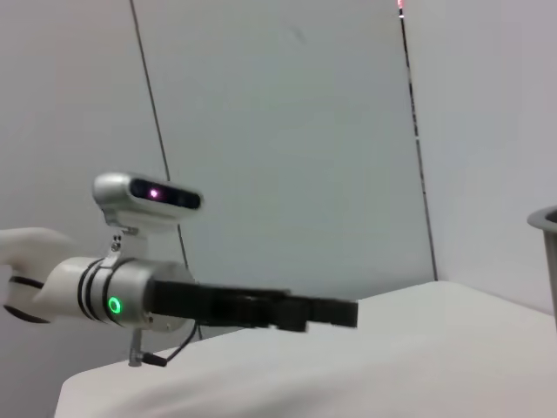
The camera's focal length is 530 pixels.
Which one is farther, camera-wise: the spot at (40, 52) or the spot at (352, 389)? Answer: spot at (40, 52)
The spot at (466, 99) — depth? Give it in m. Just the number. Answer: 0.748
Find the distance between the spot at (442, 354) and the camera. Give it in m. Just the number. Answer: 0.594
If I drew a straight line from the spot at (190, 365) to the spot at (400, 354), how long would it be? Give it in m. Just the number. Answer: 0.256
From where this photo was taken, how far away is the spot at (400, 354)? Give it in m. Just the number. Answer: 0.607
